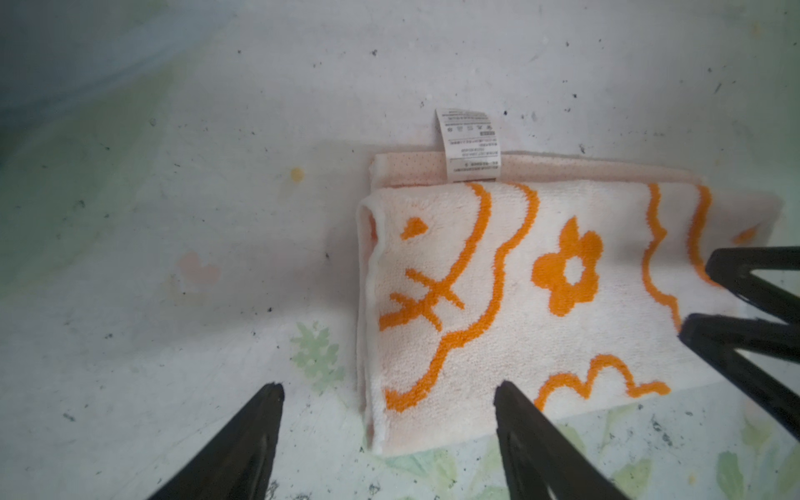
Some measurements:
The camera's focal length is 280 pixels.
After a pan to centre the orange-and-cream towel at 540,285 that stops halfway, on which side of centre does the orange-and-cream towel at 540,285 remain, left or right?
right

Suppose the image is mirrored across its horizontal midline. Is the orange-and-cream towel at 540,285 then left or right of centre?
right

